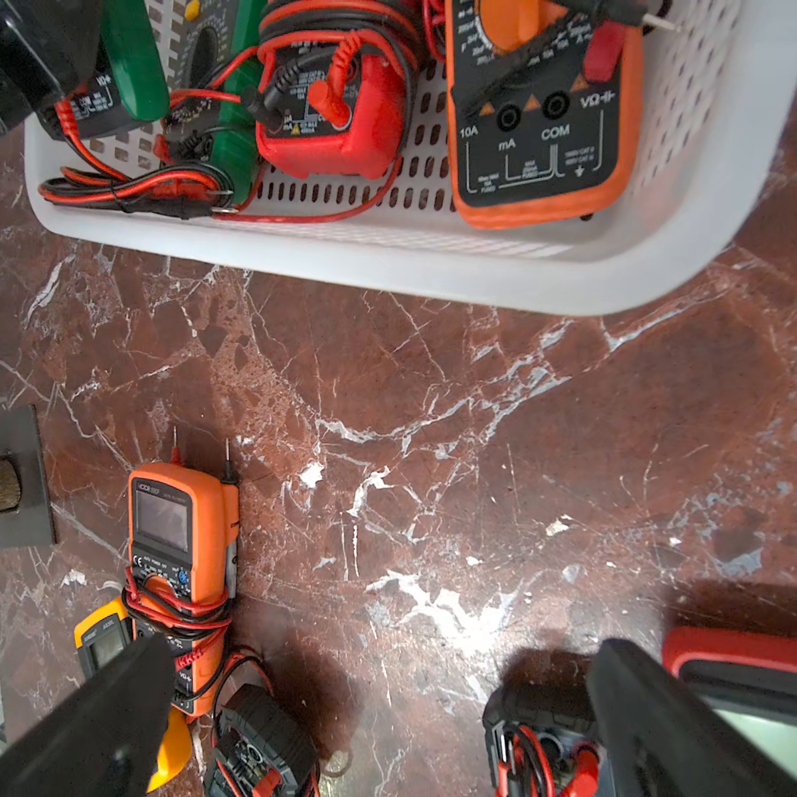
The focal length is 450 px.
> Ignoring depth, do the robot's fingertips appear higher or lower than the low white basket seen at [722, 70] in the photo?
lower
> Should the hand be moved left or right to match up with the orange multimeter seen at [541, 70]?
right
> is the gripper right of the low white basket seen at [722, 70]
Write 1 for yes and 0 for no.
0
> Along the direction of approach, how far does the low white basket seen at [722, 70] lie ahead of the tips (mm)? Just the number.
73
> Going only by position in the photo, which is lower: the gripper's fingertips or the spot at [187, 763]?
the spot at [187, 763]
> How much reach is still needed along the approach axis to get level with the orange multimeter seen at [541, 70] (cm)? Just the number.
15.7
